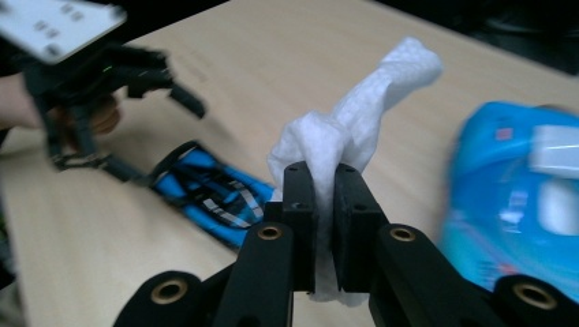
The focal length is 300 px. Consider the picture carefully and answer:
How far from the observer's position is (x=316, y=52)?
0.43m

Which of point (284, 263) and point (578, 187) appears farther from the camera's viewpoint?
point (578, 187)

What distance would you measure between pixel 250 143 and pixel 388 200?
0.16 m

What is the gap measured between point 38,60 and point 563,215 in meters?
0.38

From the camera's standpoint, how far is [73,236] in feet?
0.91

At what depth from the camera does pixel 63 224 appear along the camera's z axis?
0.29 meters

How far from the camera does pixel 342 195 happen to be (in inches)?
3.10

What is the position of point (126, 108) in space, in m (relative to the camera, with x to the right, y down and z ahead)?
(-0.215, -0.073, 0.390)

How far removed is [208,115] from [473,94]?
0.32 metres

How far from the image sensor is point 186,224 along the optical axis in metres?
0.28

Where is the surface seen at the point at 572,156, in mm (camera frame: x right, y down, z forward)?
(191, -5, 198)

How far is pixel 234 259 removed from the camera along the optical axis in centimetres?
25.2

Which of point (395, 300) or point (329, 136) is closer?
point (395, 300)

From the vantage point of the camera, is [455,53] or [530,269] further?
[455,53]

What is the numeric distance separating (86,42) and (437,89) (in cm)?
35.4

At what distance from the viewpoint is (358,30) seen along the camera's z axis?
0.45m

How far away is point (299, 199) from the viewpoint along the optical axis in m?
0.07

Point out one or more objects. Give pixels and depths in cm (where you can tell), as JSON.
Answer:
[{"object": "white wipe", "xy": [348, 128]}, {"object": "blue wipes pack", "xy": [526, 198], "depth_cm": 19.5}]
